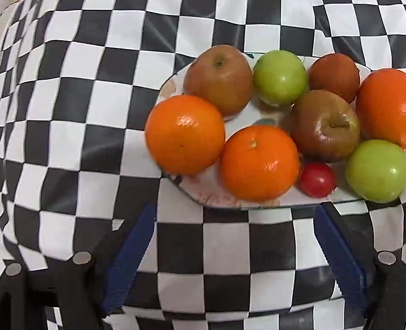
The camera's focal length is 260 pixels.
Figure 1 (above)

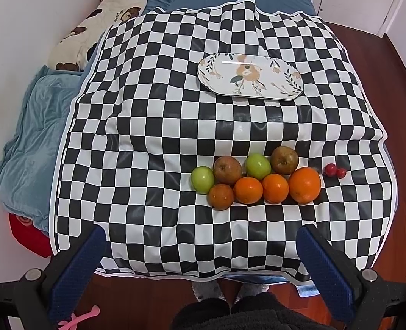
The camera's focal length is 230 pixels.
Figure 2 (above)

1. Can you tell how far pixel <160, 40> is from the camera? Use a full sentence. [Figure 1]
Pixel <160, 40> lies at roughly 9.8 inches from the camera.
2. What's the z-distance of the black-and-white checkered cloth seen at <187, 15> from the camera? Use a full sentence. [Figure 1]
The camera is separated from the black-and-white checkered cloth seen at <187, 15> by 9.6 inches.
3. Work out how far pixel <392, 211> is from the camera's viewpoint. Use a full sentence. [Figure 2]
Pixel <392, 211> is at a depth of 17.1 inches.
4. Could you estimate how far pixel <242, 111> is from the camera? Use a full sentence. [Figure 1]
The image puts pixel <242, 111> at a depth of 9.9 inches.
